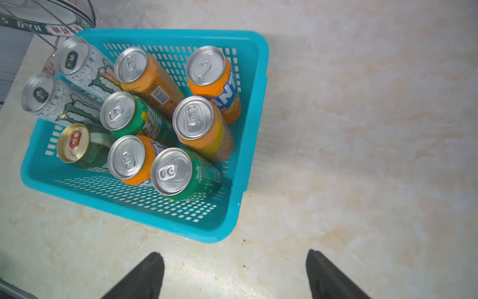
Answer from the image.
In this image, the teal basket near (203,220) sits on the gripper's left.
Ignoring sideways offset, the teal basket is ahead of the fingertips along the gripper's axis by 9.5 centimetres.
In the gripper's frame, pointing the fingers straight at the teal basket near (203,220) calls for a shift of 4.3 centimetres left and 7.4 centimetres down.
